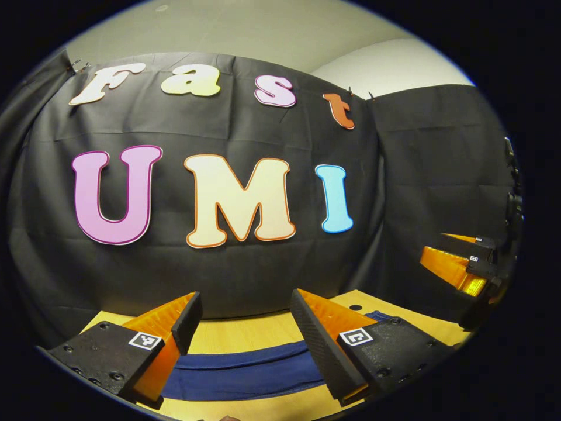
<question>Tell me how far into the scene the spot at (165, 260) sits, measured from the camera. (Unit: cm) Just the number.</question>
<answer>20.2</answer>
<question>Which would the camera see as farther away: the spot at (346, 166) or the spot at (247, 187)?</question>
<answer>spot at (346, 166)</answer>
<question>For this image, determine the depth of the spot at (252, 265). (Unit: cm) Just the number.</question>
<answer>26.1</answer>
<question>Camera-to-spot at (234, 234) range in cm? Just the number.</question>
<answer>24.2</answer>
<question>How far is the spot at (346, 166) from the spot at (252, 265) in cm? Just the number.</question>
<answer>28.5</answer>
